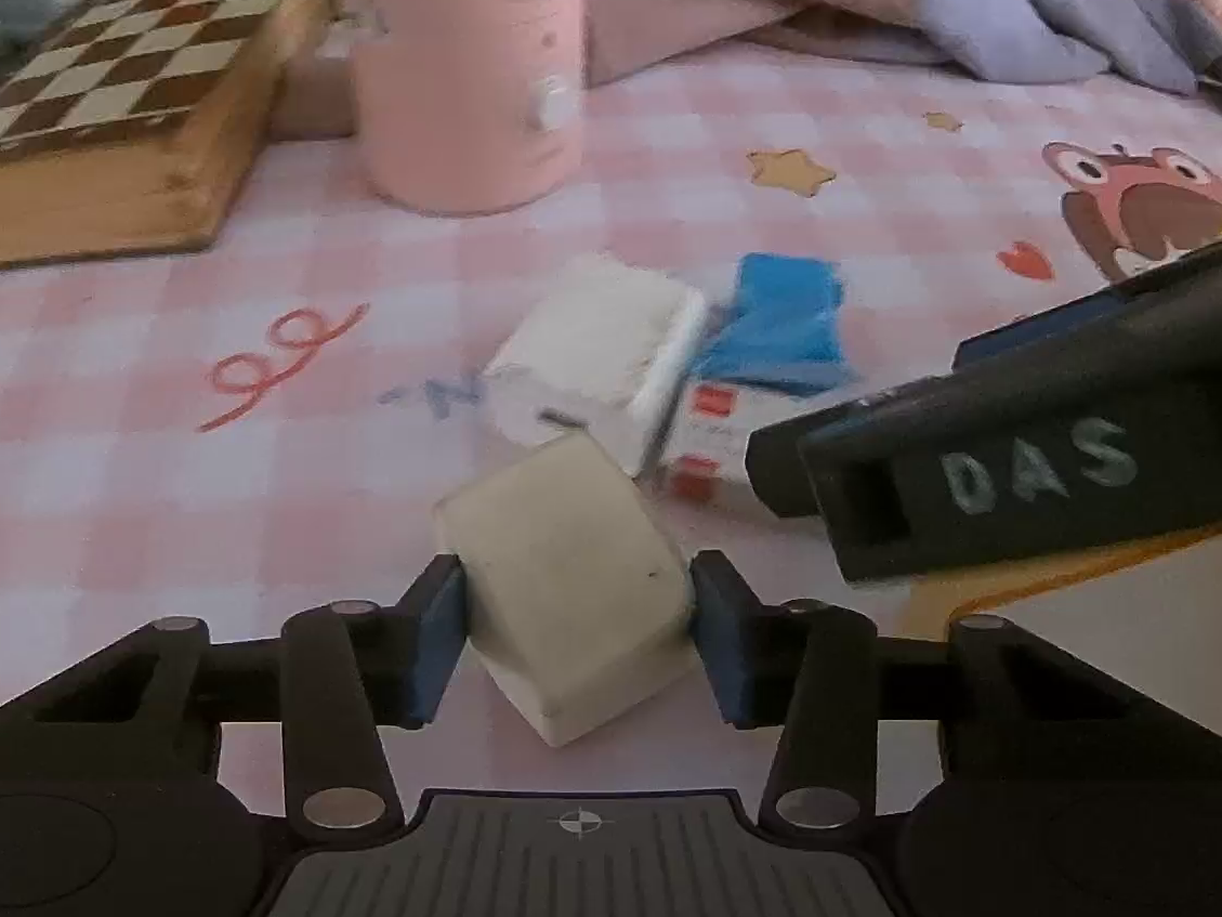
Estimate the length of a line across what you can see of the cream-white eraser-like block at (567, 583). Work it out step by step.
Physical span ≈ 5.1 cm
Edges: (501, 471), (637, 702)
Span in pixels = √((637 - 501)² + (702 - 471)²) = 268 px
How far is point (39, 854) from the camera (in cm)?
4.6
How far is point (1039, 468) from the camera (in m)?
0.071
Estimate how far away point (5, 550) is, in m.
0.177
